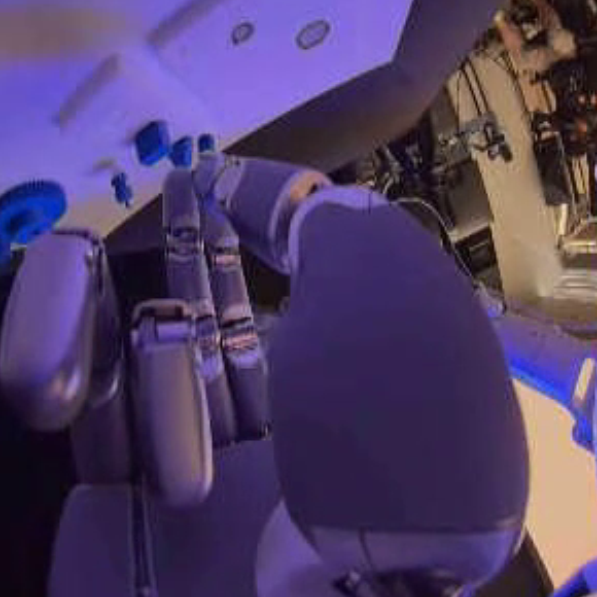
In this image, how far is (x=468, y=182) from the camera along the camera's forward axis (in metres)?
1.394

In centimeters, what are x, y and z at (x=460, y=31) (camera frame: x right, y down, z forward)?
(17.8, -22.3, 21.4)

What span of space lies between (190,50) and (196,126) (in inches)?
3.07

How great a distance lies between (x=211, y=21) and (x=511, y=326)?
534 millimetres

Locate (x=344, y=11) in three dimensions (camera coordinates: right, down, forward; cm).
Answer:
(3.1, -14.4, 13.7)

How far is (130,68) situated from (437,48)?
30.4cm

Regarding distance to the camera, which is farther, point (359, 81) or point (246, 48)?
point (359, 81)

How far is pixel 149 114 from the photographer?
14.5 cm

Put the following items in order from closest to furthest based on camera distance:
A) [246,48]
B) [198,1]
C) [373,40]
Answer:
[198,1] → [246,48] → [373,40]

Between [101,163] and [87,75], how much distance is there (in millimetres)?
85

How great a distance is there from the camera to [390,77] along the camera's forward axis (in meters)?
0.271

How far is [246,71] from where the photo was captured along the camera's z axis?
0.511 feet

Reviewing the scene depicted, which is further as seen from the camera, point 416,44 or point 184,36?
point 416,44

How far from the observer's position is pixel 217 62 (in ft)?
0.445

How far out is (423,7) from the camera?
0.161m

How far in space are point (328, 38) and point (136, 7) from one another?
130mm

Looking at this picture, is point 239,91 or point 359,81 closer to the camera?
point 239,91

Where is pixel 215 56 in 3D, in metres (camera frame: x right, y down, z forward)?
(-0.047, -0.110, 0.130)

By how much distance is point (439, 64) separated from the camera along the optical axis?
0.281 m

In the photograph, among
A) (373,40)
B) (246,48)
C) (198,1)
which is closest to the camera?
(198,1)

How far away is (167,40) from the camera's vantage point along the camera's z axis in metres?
0.102

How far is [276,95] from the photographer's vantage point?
0.208 meters

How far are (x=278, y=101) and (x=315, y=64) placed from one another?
4.7cm
